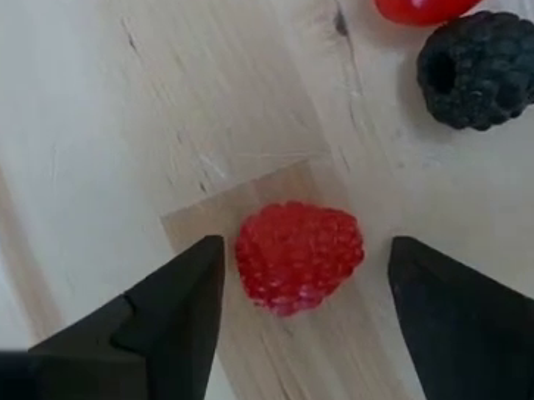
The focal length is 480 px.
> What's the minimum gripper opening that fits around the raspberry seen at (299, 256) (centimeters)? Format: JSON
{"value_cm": 2.5}
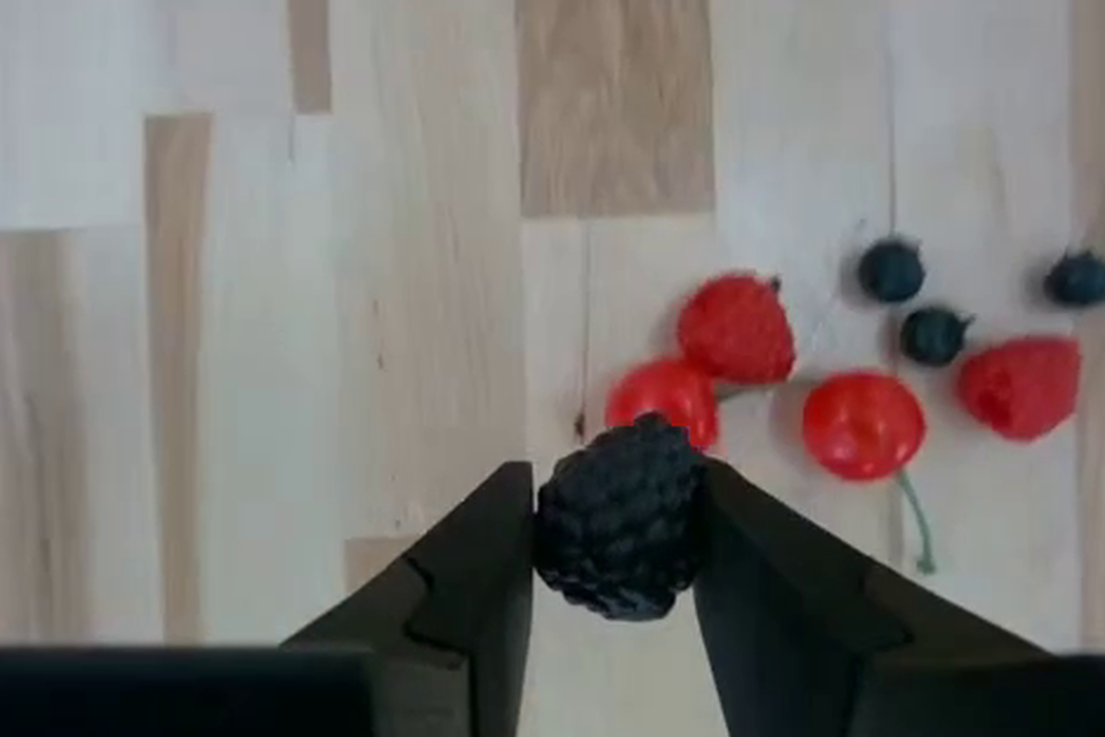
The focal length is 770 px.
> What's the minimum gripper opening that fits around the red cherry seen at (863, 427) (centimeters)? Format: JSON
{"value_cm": 2.5}
